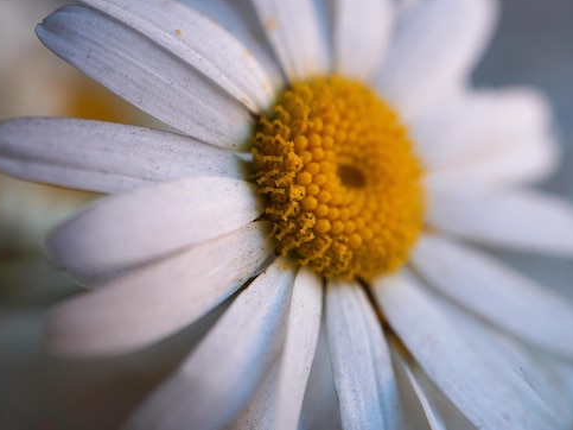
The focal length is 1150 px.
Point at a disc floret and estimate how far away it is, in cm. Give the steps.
Location: (337, 178)
Edges: (301, 81), (373, 276)
Span in pixels = sqrt((373 - 301)^2 + (276 - 81)^2) = 208 px
Real span: about 1.5 cm
Depth = focal length * real span / span in pixels = 1150 * 1.5 / 208 = 8.3 cm
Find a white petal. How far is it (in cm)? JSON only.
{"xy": [99, 153], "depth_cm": 7.2}
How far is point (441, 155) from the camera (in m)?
0.10
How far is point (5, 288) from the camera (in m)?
0.11
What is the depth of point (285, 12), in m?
0.09
